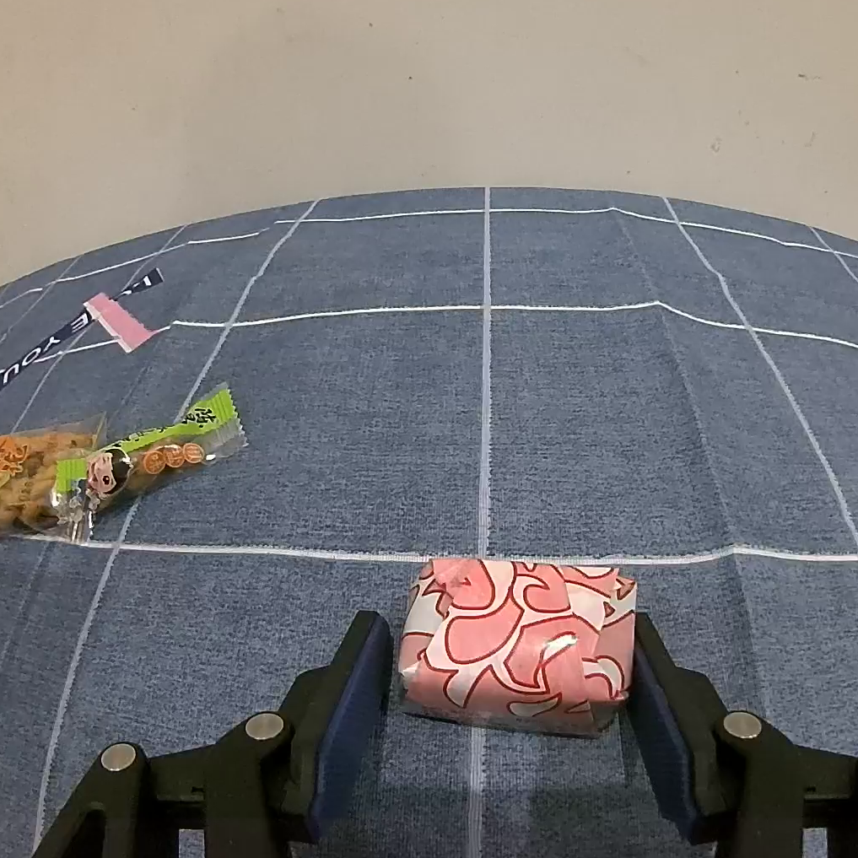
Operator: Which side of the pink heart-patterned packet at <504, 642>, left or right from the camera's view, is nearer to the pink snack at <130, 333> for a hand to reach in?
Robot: Left
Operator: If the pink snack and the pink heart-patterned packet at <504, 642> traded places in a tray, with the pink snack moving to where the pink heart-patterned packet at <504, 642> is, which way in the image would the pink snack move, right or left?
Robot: Right
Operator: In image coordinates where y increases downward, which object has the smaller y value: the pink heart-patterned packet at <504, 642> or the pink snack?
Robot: The pink snack
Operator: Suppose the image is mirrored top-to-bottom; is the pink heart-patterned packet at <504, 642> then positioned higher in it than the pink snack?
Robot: Yes
